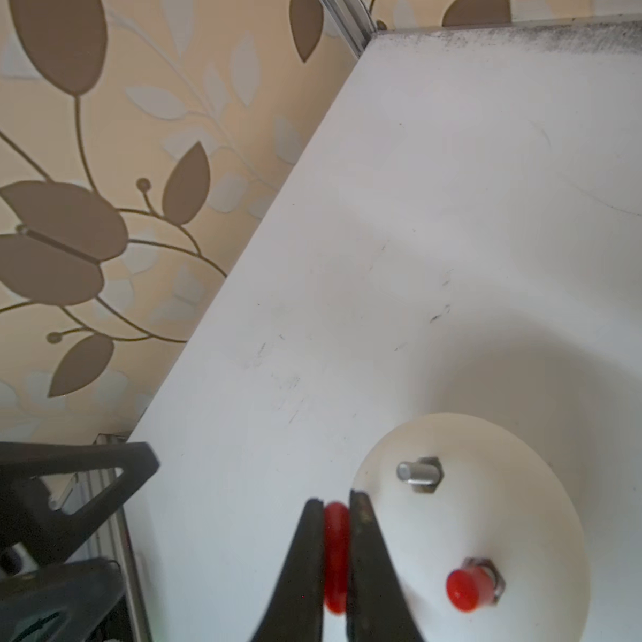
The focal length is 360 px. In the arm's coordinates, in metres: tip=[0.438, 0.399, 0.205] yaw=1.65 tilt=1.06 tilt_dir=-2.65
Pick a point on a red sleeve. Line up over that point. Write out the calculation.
Red sleeve: at (336, 547)
Going straight down, the gripper lands at: (442, 516)
Error right in the picture ~ 0.013 m (as if seen from straight overhead; perspective puts the point's pixel left of the landing spot)
Error up in the picture ~ -0.005 m
Picture right, in the arm's axes = (cos(yaw), sin(yaw)) = (cos(1.65), sin(1.65)) = (-0.079, 0.997)
Picture up, in the arm's axes = (-sin(yaw), cos(yaw)) = (-0.997, -0.079)
Move = error right * picture right + error up * picture up = 0.013 * (-0.079, 0.997) + (-0.005) * (-0.997, -0.079) = (0.004, 0.013) m
Goal = tip + move = (0.438, 0.399) + (0.004, 0.013) = (0.442, 0.412) m
Distance to move = sqrt(0.004**2 + 0.013**2) = 0.014 m
Lined up already (within 0.02 m)? 0.014 < 0.02, so yes
